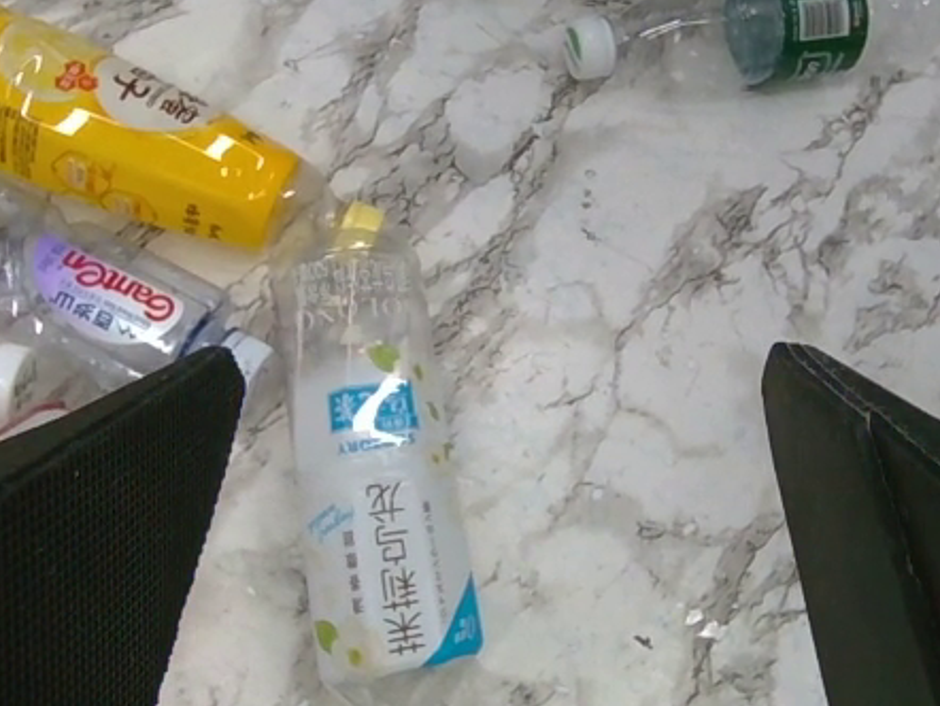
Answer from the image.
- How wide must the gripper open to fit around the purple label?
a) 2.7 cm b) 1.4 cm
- a
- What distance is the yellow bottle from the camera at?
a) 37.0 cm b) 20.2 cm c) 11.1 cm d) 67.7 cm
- a
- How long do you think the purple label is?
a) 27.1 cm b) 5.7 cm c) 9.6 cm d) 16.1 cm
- b
